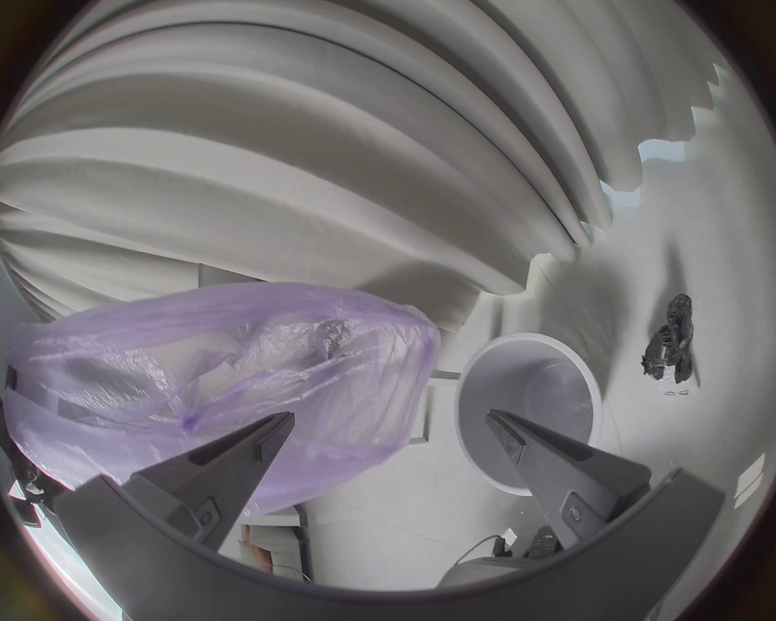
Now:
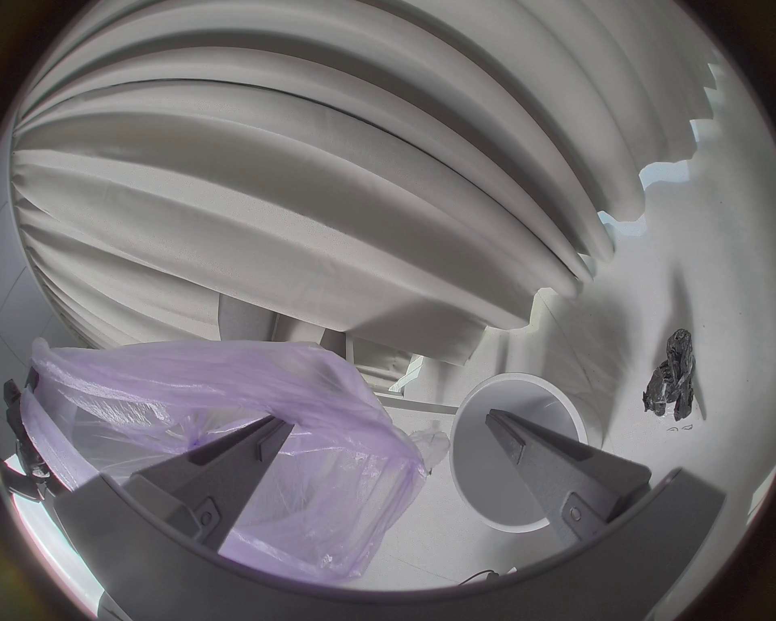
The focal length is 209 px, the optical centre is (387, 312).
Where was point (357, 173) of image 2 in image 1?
[352, 121]
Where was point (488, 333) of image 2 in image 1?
[483, 299]
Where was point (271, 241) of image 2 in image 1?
[253, 200]
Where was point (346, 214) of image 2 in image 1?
[340, 164]
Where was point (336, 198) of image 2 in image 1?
[328, 147]
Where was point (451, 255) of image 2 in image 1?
[451, 213]
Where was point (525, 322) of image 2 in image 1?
[521, 287]
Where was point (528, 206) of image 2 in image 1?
[536, 163]
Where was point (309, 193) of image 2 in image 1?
[299, 140]
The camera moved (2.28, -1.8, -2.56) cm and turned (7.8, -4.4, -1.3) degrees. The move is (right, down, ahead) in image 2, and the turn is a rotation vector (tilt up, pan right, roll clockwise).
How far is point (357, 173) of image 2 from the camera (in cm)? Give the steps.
In image 1: (352, 121)
Lens distortion: too large to triangulate
Estimated depth ≈ 29.6 cm
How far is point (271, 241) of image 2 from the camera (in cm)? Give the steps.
In image 1: (253, 200)
Lens distortion: too large to triangulate
Estimated depth ≈ 38.0 cm
